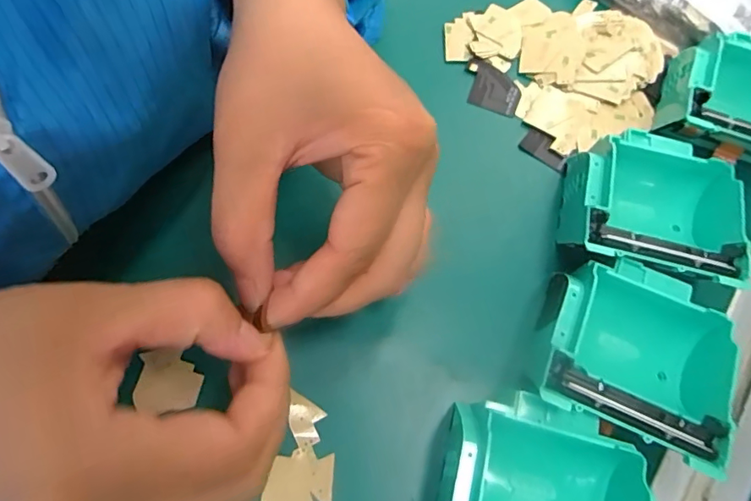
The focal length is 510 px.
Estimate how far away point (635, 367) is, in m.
0.21
